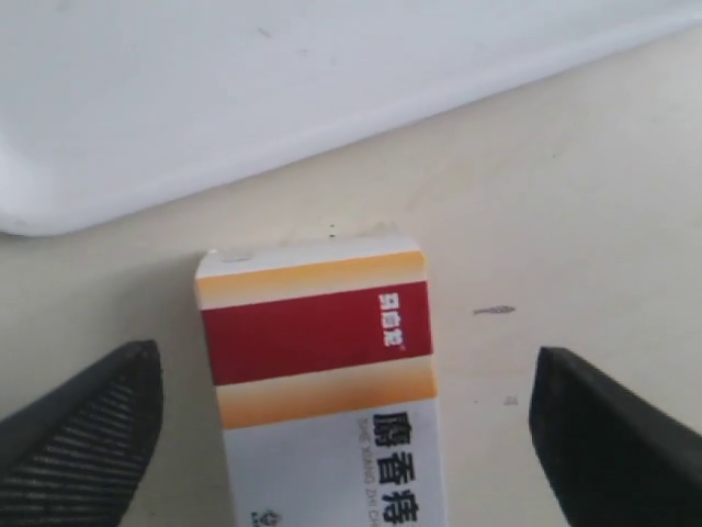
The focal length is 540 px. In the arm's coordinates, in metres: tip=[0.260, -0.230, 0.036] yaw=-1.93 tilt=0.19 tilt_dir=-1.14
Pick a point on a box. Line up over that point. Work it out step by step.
Box: pixel (318, 329)
Going straight down, the gripper lands at: (345, 346)
Gap right in the picture ~ -0.007 m
Gap up in the picture ~ 0.005 m
Picture right, in the arm's axes = (cos(yaw), sin(yaw)) = (cos(-1.93), sin(-1.93)) = (-0.352, -0.936)
Picture up, in the arm's axes = (-sin(yaw), cos(yaw)) = (0.936, -0.352)
Move = gap right * picture right + gap up * picture up = -0.007 * (-0.352, -0.936) + 0.005 * (0.936, -0.352) = (0.007, 0.005) m
Target = tip + move = (0.260, -0.230) + (0.007, 0.005) = (0.267, -0.225) m
Distance to move = sqrt(0.007**2 + 0.005**2) = 0.009 m
Already lined up (within 0.02 m)? 0.009 < 0.02, so yes
